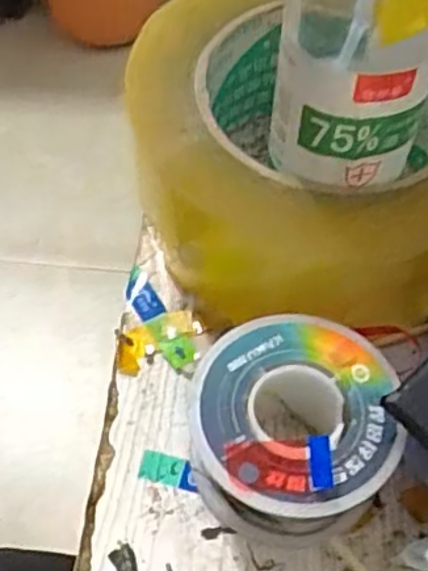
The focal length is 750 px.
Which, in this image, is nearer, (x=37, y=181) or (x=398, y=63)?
(x=398, y=63)

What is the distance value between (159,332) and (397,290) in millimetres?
75

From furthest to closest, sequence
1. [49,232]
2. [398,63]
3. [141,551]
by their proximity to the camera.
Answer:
[49,232] → [141,551] → [398,63]

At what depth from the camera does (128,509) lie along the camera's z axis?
20.1 cm

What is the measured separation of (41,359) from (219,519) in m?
0.896

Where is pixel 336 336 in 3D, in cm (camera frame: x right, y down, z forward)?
(3.3, 1.4, 19.7)

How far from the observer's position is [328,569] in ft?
0.634

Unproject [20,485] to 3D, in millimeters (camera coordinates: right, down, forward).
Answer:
(-250, 258, 945)

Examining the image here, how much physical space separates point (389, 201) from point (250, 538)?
0.099 meters

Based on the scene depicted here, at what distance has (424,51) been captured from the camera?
174 millimetres

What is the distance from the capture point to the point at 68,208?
1.219 m

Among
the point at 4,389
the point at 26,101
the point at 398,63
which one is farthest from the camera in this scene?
the point at 26,101

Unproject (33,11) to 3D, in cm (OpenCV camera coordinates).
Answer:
(-36.7, -55.6, 155.4)

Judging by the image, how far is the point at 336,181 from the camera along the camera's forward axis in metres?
0.206

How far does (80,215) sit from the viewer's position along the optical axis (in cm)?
120.8

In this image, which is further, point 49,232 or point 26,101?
point 26,101

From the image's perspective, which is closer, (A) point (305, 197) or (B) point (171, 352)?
(A) point (305, 197)

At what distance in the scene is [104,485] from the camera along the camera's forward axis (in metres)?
0.205

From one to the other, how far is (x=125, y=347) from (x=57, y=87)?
123.6cm

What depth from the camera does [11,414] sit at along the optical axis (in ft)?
3.319

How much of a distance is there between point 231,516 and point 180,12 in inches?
6.30

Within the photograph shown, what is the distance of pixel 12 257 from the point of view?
1161 millimetres

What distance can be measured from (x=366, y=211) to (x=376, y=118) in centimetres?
2.7
